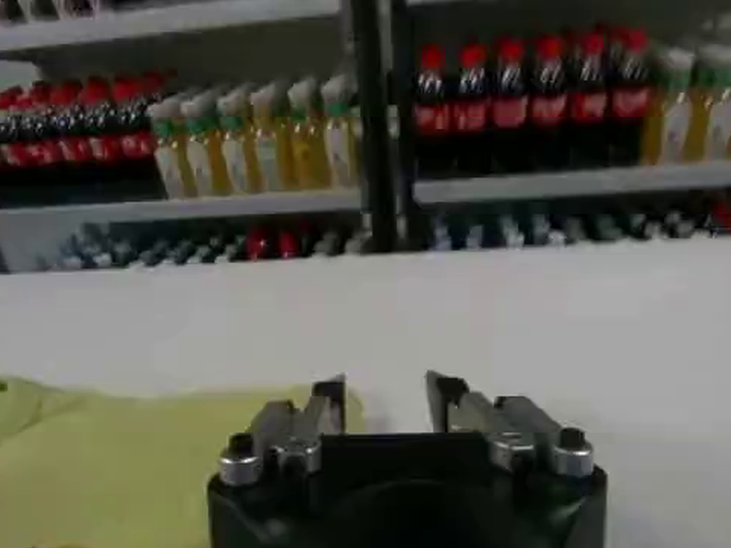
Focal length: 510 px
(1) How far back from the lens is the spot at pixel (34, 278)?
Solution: 56.8 centimetres
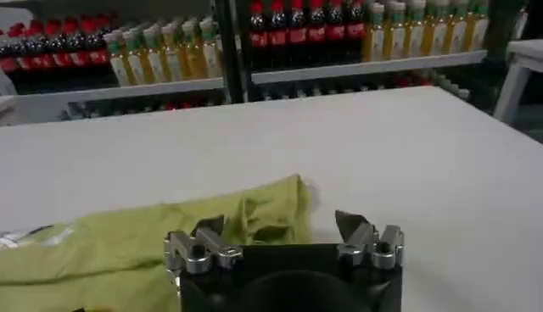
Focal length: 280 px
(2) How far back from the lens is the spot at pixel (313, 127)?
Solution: 49.7 centimetres
